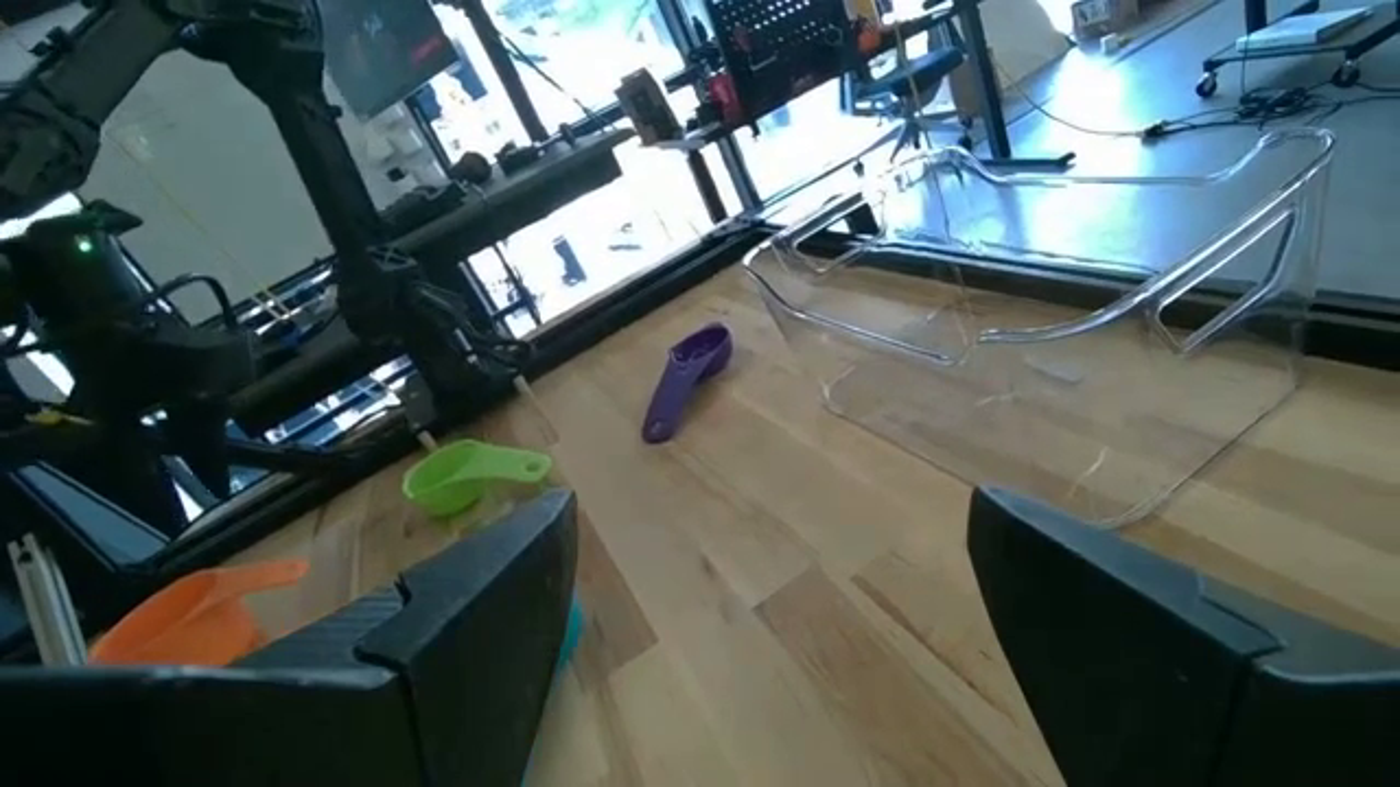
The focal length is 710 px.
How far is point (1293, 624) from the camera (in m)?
0.066
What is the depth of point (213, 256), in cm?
299.3
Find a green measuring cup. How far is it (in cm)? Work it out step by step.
Location: (449, 479)
Edges: (405, 497), (525, 450)
Span in the image = √((525 − 405)² + (497 − 450)²) = 129 px
True span ≈ 10.2 cm
Depth = focal length × true span / span in the image = 710 × 10.2 / 129 = 56.1 cm
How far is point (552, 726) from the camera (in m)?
0.328
